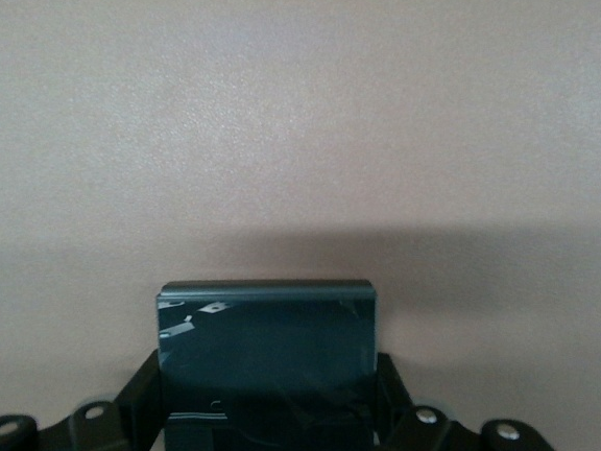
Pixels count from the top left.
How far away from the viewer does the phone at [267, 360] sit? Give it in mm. Maybe 134 millimeters.
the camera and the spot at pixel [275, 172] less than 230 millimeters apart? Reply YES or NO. YES.
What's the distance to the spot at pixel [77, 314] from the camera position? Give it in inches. It's roughly 6.0 inches from the lens.
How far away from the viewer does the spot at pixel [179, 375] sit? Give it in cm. Close to 13.5 centimeters.
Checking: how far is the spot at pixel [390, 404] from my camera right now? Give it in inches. That's 4.7 inches.
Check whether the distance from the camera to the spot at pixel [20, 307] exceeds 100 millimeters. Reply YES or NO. YES.
